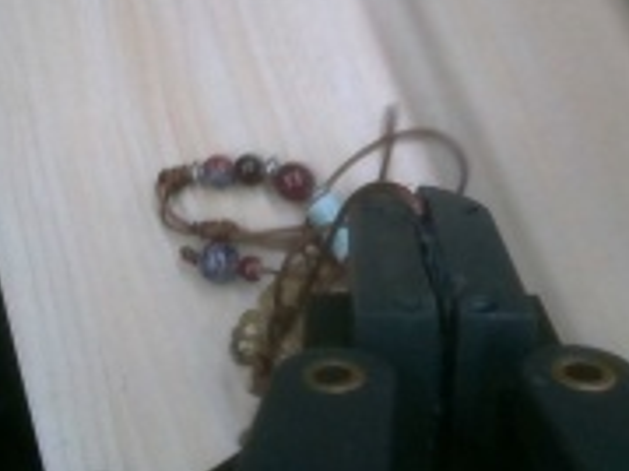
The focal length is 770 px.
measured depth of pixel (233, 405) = 17.6 cm
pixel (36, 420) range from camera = 17.4 cm
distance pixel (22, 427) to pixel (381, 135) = 16.0 cm
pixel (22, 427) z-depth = 26.1 cm
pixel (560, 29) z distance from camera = 20.1 cm
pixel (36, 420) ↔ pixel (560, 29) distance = 16.3 cm
